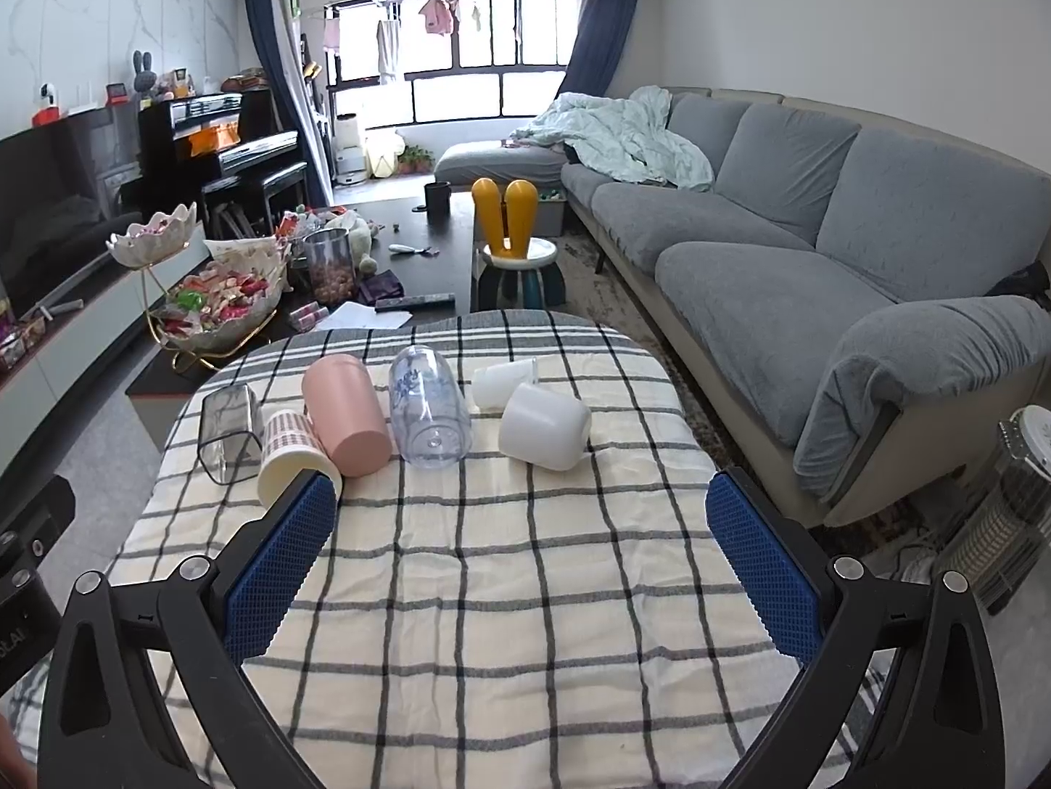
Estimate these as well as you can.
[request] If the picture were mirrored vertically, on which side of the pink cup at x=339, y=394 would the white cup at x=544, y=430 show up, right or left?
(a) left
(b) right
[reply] b
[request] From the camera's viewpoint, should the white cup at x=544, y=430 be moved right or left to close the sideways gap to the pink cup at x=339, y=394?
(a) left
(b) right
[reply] a
